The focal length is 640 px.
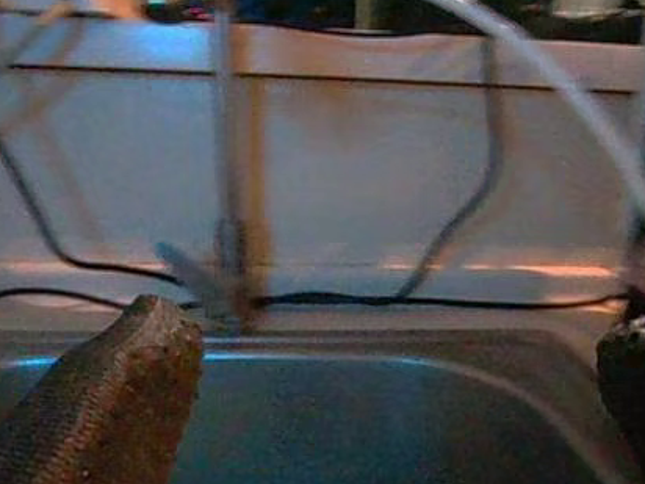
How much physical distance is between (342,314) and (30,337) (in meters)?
0.244

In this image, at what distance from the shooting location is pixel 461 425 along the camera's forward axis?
0.449 m

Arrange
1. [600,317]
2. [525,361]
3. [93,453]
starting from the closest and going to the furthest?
[93,453] < [525,361] < [600,317]

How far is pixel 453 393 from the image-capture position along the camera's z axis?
45.5cm

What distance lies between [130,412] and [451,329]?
0.456 metres

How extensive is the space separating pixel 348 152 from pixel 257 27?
0.120 metres

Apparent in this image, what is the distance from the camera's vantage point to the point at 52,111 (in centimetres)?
50.3

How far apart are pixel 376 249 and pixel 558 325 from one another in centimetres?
16.9

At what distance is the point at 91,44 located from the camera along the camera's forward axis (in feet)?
1.560

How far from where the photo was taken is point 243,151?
51.1 cm

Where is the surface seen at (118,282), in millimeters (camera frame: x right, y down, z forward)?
(-172, 35, 539)

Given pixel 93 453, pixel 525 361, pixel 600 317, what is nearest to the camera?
pixel 93 453

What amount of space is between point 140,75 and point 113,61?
0.075ft

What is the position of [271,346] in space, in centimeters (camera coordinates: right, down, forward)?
(-3.9, 8.2, 48.7)

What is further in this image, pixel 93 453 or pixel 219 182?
pixel 219 182

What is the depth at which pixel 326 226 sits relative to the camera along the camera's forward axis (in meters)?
0.545

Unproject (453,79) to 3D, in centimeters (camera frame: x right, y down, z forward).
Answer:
(10.2, -12.6, 49.1)

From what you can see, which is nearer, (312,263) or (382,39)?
(382,39)

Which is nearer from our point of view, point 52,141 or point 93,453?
point 93,453

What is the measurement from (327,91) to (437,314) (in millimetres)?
208

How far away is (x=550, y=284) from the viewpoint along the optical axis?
21.91 inches

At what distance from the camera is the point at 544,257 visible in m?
0.558

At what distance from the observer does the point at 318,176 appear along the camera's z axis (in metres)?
0.529
